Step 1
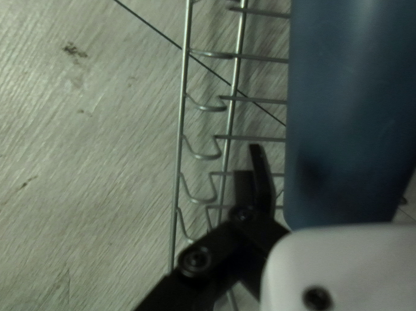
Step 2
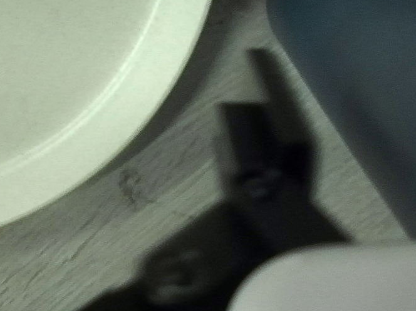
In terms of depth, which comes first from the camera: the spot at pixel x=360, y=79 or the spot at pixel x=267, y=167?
the spot at pixel x=267, y=167

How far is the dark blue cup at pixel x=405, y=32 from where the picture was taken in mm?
162mm

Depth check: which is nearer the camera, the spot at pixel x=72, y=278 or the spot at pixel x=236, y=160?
the spot at pixel x=236, y=160

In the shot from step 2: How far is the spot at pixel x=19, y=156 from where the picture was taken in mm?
268mm

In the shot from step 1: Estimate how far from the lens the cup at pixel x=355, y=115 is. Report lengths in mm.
123mm

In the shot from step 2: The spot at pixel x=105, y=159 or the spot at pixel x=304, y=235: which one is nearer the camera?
the spot at pixel x=304, y=235

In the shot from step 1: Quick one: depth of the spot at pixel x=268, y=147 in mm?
228mm

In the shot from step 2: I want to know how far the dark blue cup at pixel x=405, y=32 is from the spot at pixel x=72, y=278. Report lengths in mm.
205mm

